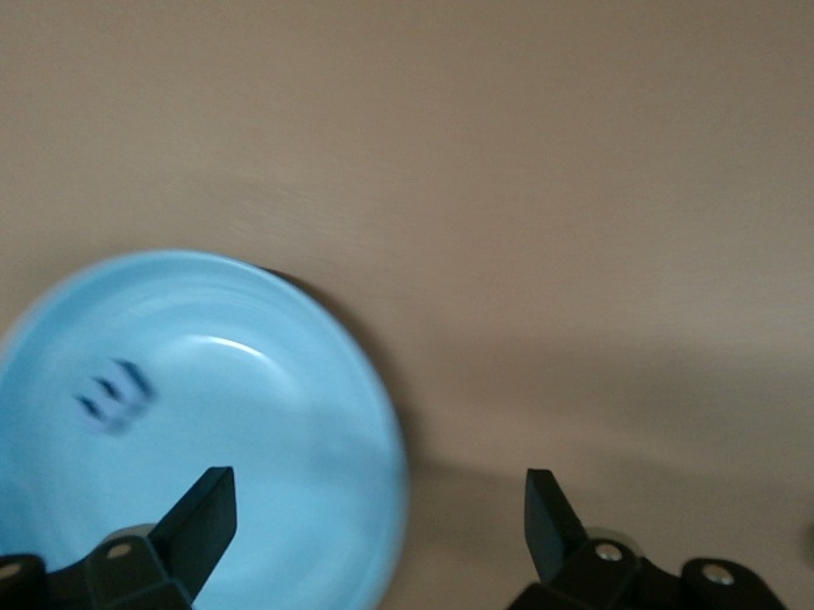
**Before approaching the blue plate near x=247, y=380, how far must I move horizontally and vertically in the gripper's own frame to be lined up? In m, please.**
0.067 meters left and 0.023 meters up

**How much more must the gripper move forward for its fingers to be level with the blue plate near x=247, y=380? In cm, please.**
approx. 7.1 centimeters

